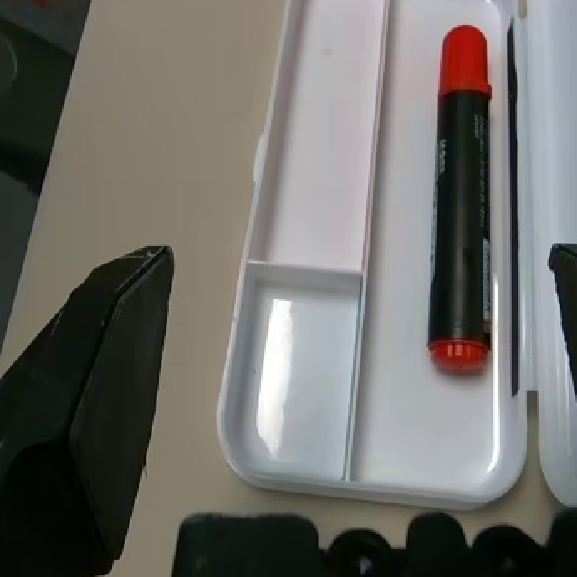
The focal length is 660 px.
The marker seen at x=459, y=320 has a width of 0.017 metres.
